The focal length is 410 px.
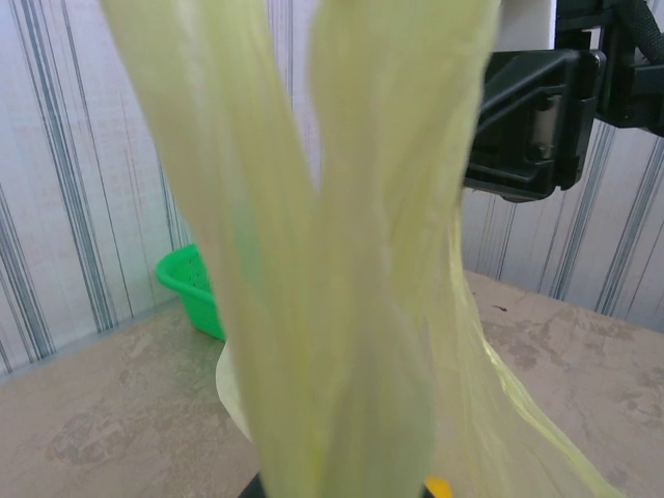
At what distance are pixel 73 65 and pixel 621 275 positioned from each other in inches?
33.52

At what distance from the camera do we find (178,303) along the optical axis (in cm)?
63.6

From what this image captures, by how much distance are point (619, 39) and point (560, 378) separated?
407 mm

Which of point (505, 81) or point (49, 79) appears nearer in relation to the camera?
point (505, 81)

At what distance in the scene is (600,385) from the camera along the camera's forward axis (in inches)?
19.40

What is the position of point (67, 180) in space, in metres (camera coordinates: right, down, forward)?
(-0.330, -0.084, 0.509)

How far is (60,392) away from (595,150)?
32.16 inches

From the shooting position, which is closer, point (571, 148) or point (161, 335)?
point (571, 148)

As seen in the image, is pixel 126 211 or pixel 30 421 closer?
pixel 30 421

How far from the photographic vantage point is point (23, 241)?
0.488 meters

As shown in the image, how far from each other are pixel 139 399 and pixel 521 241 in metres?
0.665

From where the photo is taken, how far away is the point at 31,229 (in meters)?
0.492

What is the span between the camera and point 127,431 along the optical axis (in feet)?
1.363

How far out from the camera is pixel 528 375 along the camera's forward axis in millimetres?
508

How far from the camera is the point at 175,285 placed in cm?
50.1

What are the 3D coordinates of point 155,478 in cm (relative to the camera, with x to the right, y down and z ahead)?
(-15.9, 21.4, 36.9)

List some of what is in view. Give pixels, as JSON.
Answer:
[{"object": "strands", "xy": [342, 259]}]

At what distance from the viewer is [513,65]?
0.568 feet
